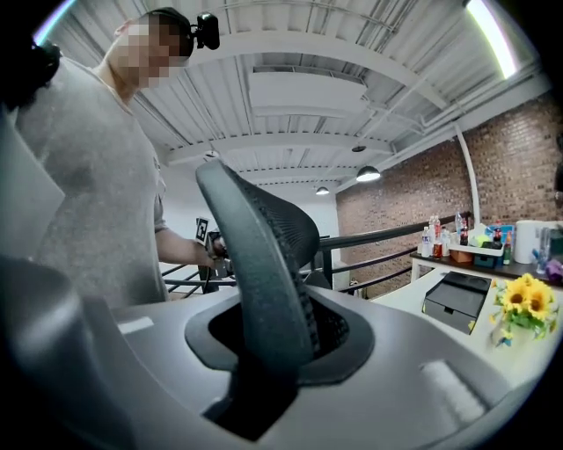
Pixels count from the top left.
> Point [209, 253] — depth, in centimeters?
About 26.9 centimeters
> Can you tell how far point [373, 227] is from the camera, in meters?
About 4.053 meters
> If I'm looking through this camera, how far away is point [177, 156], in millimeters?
About 2345 millimeters
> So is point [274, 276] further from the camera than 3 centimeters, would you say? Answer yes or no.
Yes
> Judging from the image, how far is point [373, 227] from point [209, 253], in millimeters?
About 4990 millimeters
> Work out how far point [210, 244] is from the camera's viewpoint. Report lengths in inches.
About 10.5 inches
